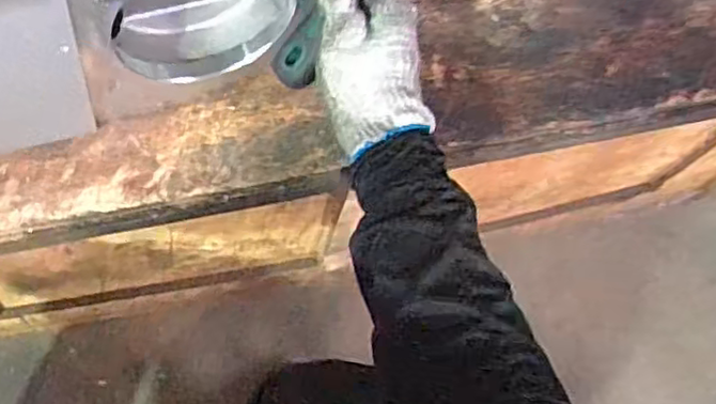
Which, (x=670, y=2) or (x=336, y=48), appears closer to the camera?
(x=336, y=48)

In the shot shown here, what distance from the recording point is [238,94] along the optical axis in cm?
53.1

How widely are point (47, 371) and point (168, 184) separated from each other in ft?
1.71

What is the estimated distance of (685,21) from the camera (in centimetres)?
63.3

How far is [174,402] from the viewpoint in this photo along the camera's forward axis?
89.6 centimetres

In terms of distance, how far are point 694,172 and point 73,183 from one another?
33.29 inches

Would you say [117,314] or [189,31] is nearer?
[189,31]

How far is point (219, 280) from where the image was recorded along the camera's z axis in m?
0.89

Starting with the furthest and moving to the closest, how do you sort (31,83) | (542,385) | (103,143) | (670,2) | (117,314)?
(117,314) → (670,2) → (103,143) → (31,83) → (542,385)

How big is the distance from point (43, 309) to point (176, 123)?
18.12 inches

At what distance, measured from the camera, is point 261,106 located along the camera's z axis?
0.53m

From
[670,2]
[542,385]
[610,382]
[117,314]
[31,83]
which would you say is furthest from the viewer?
[610,382]

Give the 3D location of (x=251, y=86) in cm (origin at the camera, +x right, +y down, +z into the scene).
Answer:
(-8.2, -8.8, 53.6)

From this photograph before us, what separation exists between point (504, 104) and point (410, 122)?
16.0cm

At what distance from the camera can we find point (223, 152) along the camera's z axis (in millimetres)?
511

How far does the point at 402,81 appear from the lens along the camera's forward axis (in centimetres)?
43.6

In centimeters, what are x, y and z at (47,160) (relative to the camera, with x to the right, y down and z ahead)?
(-22.4, -2.8, 47.9)

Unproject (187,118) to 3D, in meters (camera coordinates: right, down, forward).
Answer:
(-0.128, -0.062, 0.517)

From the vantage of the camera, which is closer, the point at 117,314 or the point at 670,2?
the point at 670,2

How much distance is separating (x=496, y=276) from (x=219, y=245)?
47.3 cm

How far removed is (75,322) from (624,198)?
2.459 ft

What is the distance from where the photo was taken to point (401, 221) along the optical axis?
0.42 metres

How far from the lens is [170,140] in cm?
50.7
